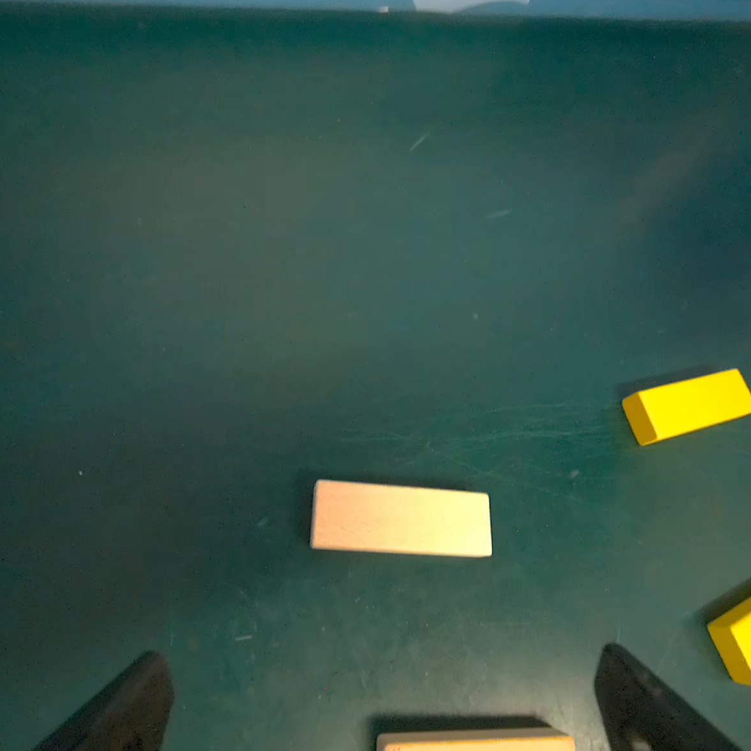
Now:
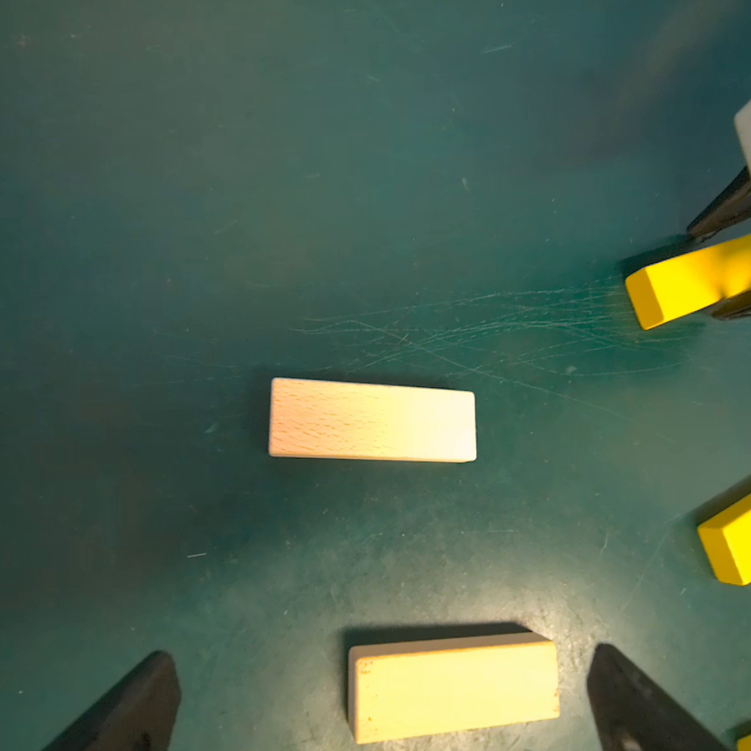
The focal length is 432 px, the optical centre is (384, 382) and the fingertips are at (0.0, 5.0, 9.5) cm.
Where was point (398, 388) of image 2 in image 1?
[423, 489]
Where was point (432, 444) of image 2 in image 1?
[452, 540]
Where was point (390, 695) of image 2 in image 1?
out of view
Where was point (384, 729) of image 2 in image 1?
out of view
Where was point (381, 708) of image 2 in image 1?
out of view
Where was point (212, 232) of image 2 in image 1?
[270, 359]
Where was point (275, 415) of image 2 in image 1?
[317, 512]
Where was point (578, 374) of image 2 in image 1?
[581, 478]
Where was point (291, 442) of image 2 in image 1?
[330, 536]
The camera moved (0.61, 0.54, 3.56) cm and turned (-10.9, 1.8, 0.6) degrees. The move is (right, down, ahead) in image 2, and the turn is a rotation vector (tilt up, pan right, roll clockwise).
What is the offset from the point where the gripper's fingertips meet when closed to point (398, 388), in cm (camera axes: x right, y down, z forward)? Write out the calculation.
Same point in image 1: (423, 489)
Lens distortion: small, but non-square pixels can throw off triangulation
Depth by eye ≈ 17.5 cm
Right of the camera = (x - centre x) × depth / focal length = (398 - 384) × 17.5 / 432 = 0.6 cm
Down from the camera = (y - centre y) × depth / focal length = (388 - 382) × 17.5 / 432 = 0.2 cm
Offset = (right, down, depth) - fingertips = (0.6, 0.2, 17.5) - (0.0, 5.0, 9.5) = (0.6, -4.8, 8.0) cm
Between the fingers? no
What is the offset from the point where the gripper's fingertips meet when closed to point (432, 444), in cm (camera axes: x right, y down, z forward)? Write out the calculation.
Same point in image 1: (452, 540)
Lens distortion: small
Corrected for the turn = (452, 540) rotated by (10.9, -1.8, -0.6) degrees = (436, 451)
Disparity in y = 451 - 444 = 7 px, too small to triangulate
Depth by eye ≈ 17.5 cm
Right of the camera = (x - centre x) × depth / focal length = (432 - 384) × 17.5 / 432 = 1.9 cm
Down from the camera = (y - centre y) × depth / focal length = (444 - 382) × 17.5 / 432 = 2.5 cm
Offset = (right, down, depth) - fingertips = (1.9, 2.5, 17.5) - (0.0, 5.0, 9.5) = (1.9, -2.5, 8.0) cm
Between the fingers? no
